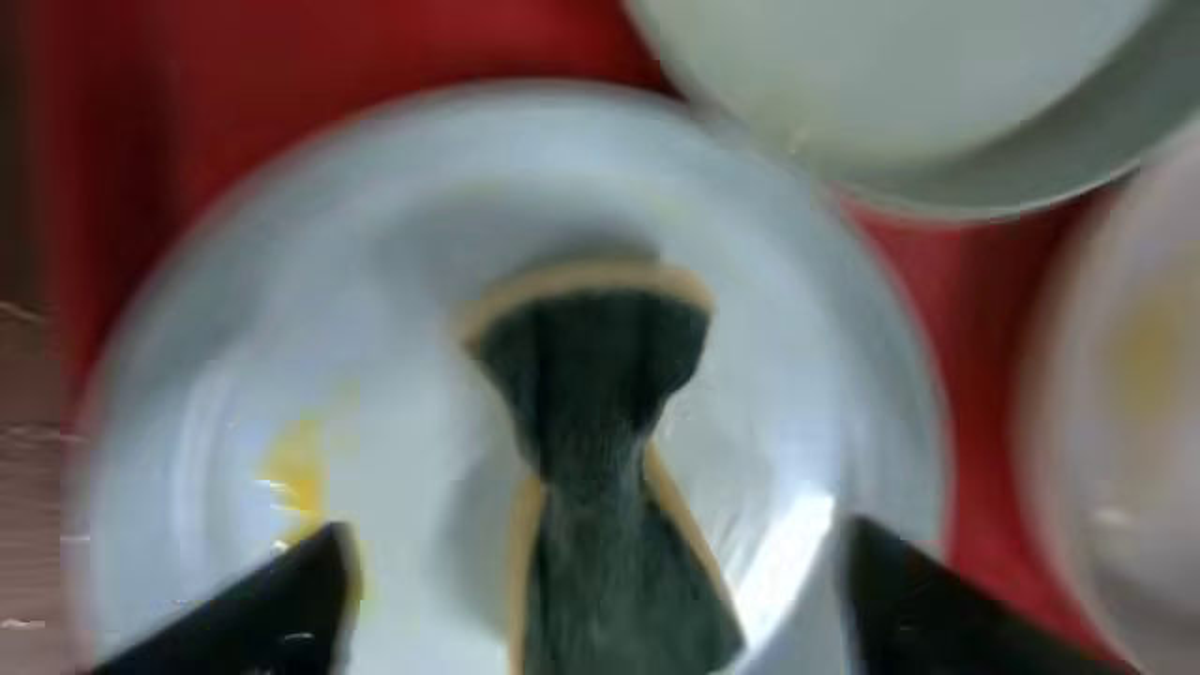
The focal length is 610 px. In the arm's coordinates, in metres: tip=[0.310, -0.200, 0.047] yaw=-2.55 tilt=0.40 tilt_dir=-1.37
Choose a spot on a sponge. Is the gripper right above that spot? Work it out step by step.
Sponge: at (585, 334)
Spot straight below the gripper: (575, 495)
Offset right in the image ~ 0.002 m
Offset up in the image ~ 0.033 m
Image right, in the arm's axes = (cos(yaw), sin(yaw)) = (cos(-2.55), sin(-2.55)) = (-0.830, -0.558)
Image up, in the arm's axes = (-sin(yaw), cos(yaw)) = (0.558, -0.830)
Move = offset right * image right + offset up * image up = 0.002 * (-0.830, -0.558) + 0.033 * (0.558, -0.830) = (0.017, -0.029) m
Goal = tip + move = (0.310, -0.200) + (0.017, -0.029) = (0.327, -0.229) m
Distance to move = sqrt(0.017**2 + (-0.029)**2) = 0.034 m
Lined up (within 0.02 m)? 0.034 >= 0.02, so no
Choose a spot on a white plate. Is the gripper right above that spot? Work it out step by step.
White plate: at (480, 180)
Spot straight below the gripper: (575, 495)
Offset right in the image ~ -0.019 m
Offset up in the image ~ 0.066 m
Image right, in the arm's axes = (cos(yaw), sin(yaw)) = (cos(-2.55), sin(-2.55)) = (-0.830, -0.558)
Image up, in the arm's axes = (-sin(yaw), cos(yaw)) = (0.558, -0.830)
Move = offset right * image right + offset up * image up = -0.019 * (-0.830, -0.558) + 0.066 * (0.558, -0.830) = (0.053, -0.044) m
Goal = tip + move = (0.310, -0.200) + (0.053, -0.044) = (0.363, -0.244) m
Distance to move = sqrt(0.053**2 + (-0.044)**2) = 0.069 m
Lined up (within 0.02 m)? 0.069 >= 0.02, so no
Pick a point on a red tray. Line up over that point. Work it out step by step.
Red tray: at (180, 85)
Spot straight below the gripper: (575, 495)
Offset right in the image ~ -0.083 m
Offset up in the image ~ 0.083 m
Image right, in the arm's axes = (cos(yaw), sin(yaw)) = (cos(-2.55), sin(-2.55)) = (-0.830, -0.558)
Image up, in the arm's axes = (-sin(yaw), cos(yaw)) = (0.558, -0.830)
Move = offset right * image right + offset up * image up = -0.083 * (-0.830, -0.558) + 0.083 * (0.558, -0.830) = (0.115, -0.023) m
Goal = tip + move = (0.310, -0.200) + (0.115, -0.023) = (0.425, -0.223) m
Distance to move = sqrt(0.115**2 + (-0.023)**2) = 0.117 m
Already lined up (within 0.02 m)? 0.117 >= 0.02, so no
